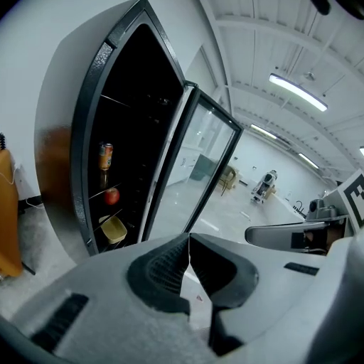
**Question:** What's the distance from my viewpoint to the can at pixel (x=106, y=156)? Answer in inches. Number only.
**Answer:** 15.3

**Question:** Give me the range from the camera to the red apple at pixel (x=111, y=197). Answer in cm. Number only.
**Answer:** 42.2

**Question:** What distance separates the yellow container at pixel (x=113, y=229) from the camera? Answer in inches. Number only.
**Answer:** 20.5

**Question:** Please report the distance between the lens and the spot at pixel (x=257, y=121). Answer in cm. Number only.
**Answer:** 323.5

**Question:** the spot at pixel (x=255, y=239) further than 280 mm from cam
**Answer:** no

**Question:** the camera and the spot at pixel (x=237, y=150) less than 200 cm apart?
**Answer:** no

